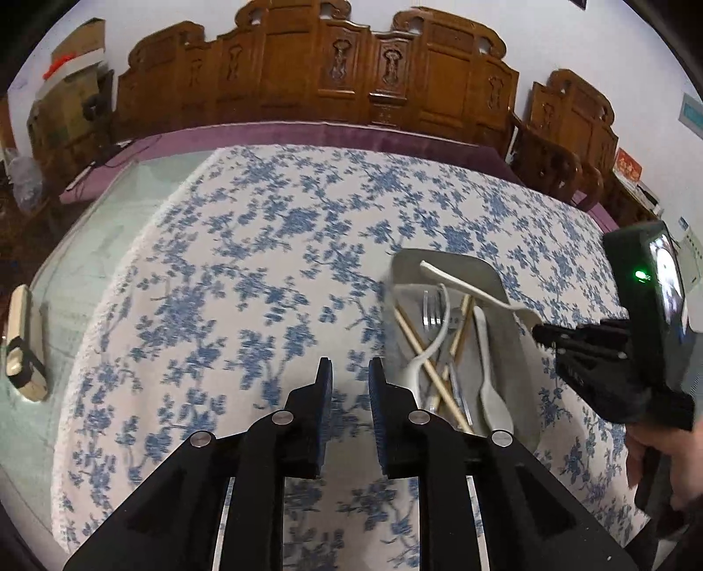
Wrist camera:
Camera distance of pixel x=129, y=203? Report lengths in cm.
37.7 cm
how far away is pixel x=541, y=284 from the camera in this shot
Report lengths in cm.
33.9 cm
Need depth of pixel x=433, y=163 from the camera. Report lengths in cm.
53.6 cm
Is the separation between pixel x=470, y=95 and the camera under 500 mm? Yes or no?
No
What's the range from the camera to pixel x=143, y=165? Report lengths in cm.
47.6 cm
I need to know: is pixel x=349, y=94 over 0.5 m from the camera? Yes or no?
Yes
